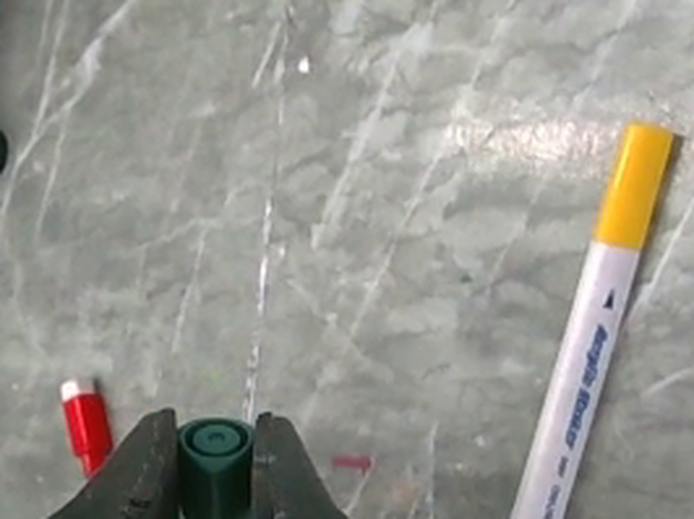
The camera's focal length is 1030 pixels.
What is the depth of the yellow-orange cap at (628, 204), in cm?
24.5
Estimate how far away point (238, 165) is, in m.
0.361
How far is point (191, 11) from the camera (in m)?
0.380
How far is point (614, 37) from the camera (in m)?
0.263
